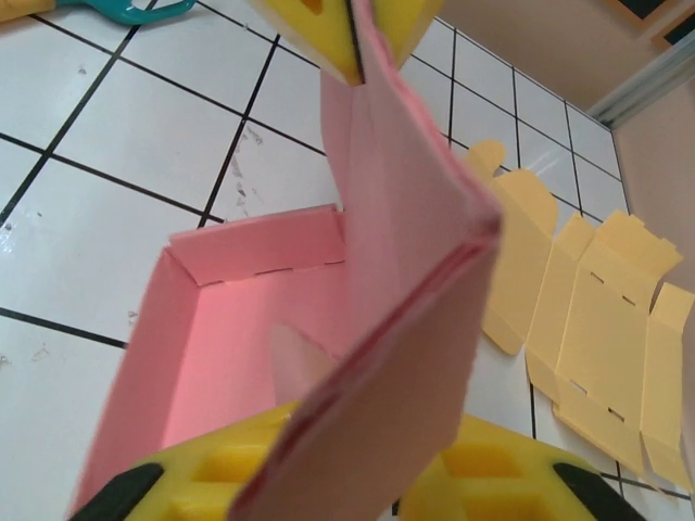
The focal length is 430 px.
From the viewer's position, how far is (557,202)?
19.91 inches

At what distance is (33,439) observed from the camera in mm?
207

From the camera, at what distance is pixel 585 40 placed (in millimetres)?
616

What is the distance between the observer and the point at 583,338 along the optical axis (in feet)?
1.389

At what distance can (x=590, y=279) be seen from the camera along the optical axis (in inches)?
18.41

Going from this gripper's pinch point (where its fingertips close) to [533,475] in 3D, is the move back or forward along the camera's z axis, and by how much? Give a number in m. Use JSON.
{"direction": "back", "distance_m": 0.033}

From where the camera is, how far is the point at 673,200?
565 millimetres

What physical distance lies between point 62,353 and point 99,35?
0.236 m

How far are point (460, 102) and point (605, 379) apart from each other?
0.333 metres

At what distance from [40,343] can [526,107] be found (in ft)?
1.899

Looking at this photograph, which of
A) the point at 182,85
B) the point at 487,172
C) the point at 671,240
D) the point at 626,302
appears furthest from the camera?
the point at 671,240

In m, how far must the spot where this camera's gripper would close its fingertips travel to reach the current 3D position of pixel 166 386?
0.172

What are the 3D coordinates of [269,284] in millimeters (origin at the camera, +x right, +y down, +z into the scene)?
(-47, 12, 263)

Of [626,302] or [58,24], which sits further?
[626,302]

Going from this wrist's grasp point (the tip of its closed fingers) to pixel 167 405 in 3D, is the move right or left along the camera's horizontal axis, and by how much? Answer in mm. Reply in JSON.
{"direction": "left", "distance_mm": 99}

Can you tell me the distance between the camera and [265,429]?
7.5 centimetres

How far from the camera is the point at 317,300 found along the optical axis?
0.257 m

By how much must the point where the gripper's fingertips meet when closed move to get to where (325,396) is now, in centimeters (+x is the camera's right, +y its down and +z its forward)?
(-0.4, -2.1, -5.1)

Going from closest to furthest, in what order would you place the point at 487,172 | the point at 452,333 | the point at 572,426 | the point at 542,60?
the point at 452,333 < the point at 572,426 < the point at 487,172 < the point at 542,60

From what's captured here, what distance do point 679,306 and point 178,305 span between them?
52.0 centimetres

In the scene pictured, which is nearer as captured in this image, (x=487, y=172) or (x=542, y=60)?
(x=487, y=172)

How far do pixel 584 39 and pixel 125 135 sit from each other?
63.8cm

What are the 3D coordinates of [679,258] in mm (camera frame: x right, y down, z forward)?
(373, -7, 477)

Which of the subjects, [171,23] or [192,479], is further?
[171,23]

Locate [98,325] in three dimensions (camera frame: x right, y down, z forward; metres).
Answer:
(-0.140, 0.034, 0.239)

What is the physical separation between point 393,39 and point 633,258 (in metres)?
0.525

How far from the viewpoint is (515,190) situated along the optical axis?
451 millimetres
